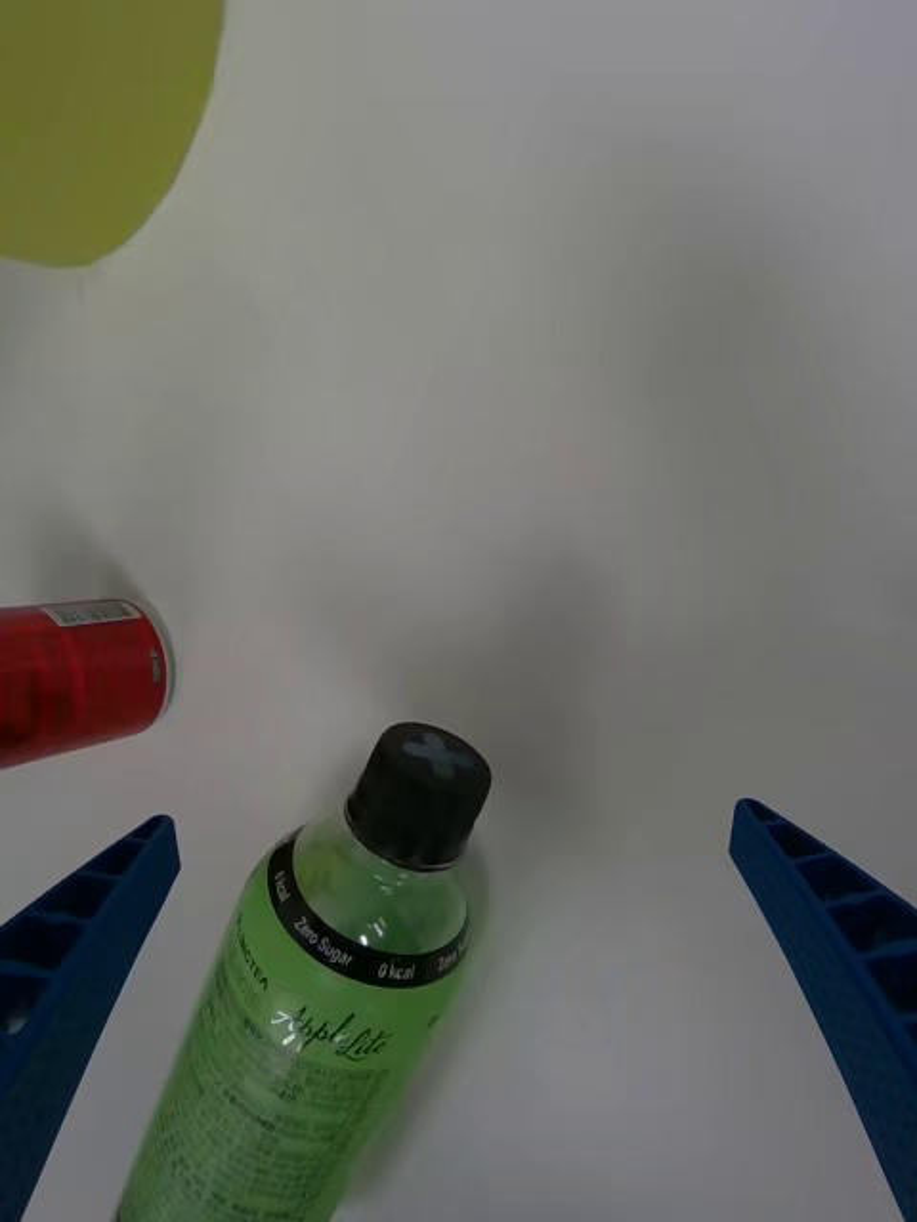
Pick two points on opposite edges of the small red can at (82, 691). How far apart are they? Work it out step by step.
True size ~ 5.0 cm
Endpoints: (77, 604), (86, 747)
Size in pixels = sqrt((86 - 77)**2 + (747 - 604)**2) = 143 px
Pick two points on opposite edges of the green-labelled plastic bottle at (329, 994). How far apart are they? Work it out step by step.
True size ~ 5.7 cm
Endpoints: (219, 951), (430, 1035)
Size in pixels = sqrt((430 - 219)**2 + (1035 - 951)**2) = 227 px
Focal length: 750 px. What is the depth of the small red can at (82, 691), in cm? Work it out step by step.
Depth = focal length * true size / size in pixels = 750 * 5.0 / 143 = 26.2 cm
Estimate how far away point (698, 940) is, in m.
0.185
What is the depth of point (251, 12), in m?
0.236
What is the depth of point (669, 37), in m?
0.173
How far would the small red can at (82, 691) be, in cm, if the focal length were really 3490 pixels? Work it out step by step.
Depth = focal length * true size / size in pixels = 3490 * 5.0 / 143 = 122.0 cm
